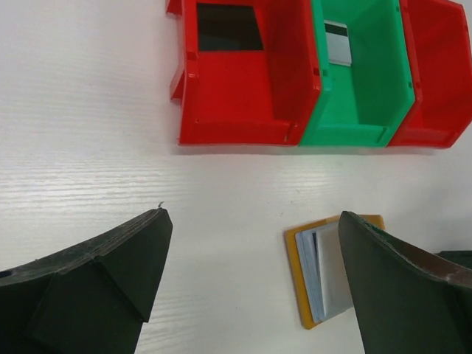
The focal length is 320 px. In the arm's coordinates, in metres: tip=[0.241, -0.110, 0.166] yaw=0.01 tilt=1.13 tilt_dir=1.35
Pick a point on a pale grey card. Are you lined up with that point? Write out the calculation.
Pale grey card: pixel (338, 44)
Spot straight below the gripper: (186, 228)
Error right in the image ≈ 0.175 m
Error up in the image ≈ 0.228 m
Image right, in the arm's axes = (cos(yaw), sin(yaw)) = (cos(0.01), sin(0.01)) = (1.000, 0.010)
Image up, in the arm's axes = (-sin(yaw), cos(yaw)) = (-0.010, 1.000)
Move = error right · image right + error up · image up = 0.175 · (1.000, 0.010) + 0.228 · (-0.010, 1.000) = (0.173, 0.230) m
Target = tip + move = (0.241, -0.110) + (0.173, 0.230) = (0.414, 0.120) m
Length of the move = √(0.173² + 0.230²) = 0.288 m
Lined up (within 0.02 m)? 0.288 ≥ 0.02, so no
